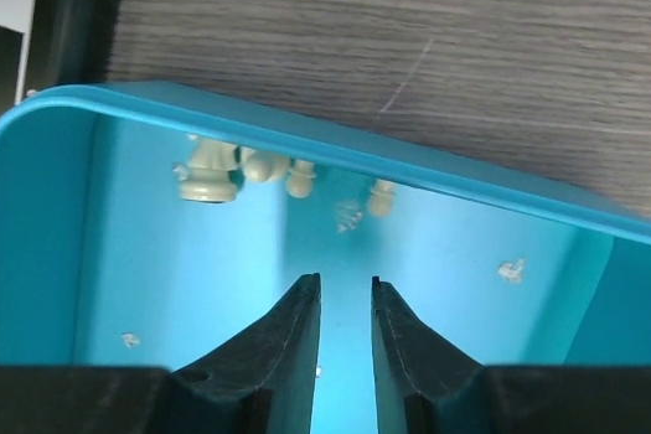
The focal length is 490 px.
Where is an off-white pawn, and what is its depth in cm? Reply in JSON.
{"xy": [264, 168], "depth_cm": 14.8}
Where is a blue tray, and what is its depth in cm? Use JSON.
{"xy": [104, 268], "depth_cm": 17.0}
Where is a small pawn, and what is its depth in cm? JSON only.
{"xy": [299, 181], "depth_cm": 15.2}
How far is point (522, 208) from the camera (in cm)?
11.0
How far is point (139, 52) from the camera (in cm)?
15.1
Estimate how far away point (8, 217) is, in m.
0.115
